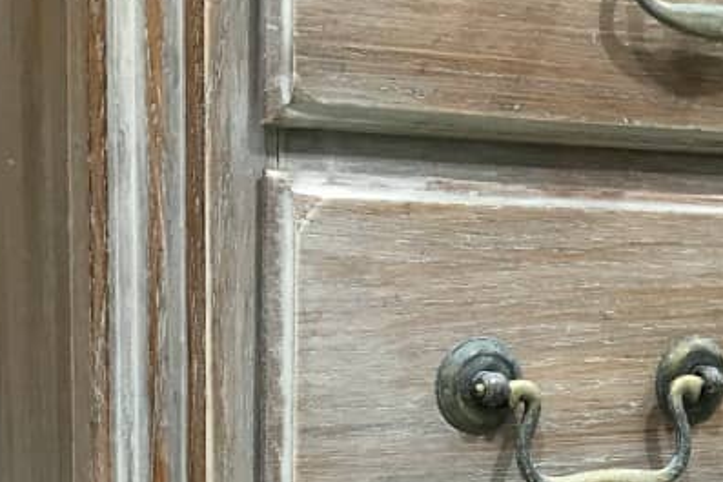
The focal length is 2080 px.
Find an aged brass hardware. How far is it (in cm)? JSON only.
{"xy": [505, 391], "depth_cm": 70.6}
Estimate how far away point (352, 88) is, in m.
0.683
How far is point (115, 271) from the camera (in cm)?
67.4
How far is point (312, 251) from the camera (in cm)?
68.4
